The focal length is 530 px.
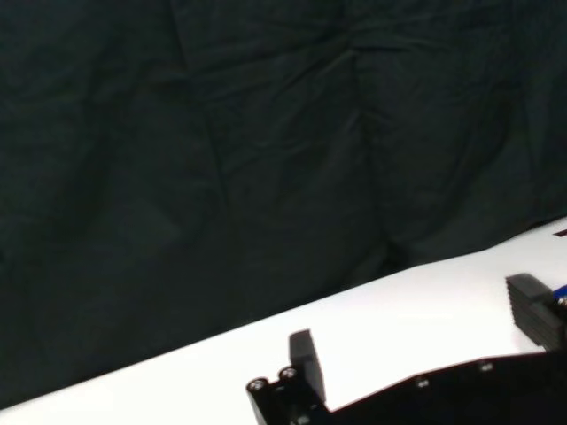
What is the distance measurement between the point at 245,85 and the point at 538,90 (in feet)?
1.068

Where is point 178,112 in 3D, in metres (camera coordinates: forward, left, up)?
(0.484, 0.101, 0.099)

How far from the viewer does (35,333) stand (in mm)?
495

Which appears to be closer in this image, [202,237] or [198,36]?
[198,36]

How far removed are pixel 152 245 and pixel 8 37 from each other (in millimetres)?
211

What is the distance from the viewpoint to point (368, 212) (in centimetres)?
59.8

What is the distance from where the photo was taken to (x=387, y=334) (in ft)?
1.565

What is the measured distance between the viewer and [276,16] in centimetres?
49.5

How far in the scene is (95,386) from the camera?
51.9 cm

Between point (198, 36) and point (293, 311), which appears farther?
point (293, 311)

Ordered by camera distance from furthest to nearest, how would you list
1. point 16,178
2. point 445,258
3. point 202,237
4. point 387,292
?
1. point 445,258
2. point 387,292
3. point 202,237
4. point 16,178

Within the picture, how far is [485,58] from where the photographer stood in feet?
1.835

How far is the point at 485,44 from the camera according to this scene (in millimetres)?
556

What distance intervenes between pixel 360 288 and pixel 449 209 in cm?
13.4

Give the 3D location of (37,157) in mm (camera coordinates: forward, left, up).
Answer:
(455, 213, 55)

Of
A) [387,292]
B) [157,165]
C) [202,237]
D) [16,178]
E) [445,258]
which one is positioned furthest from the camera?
[445,258]

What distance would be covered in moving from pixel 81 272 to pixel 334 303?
0.256m

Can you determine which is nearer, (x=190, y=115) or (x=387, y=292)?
(x=190, y=115)

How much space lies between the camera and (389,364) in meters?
0.428

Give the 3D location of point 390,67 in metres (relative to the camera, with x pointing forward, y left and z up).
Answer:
(0.549, -0.103, 0.159)

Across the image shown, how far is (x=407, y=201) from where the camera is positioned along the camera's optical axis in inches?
23.56

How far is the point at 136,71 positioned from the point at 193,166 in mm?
96

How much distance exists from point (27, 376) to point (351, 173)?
1.234ft
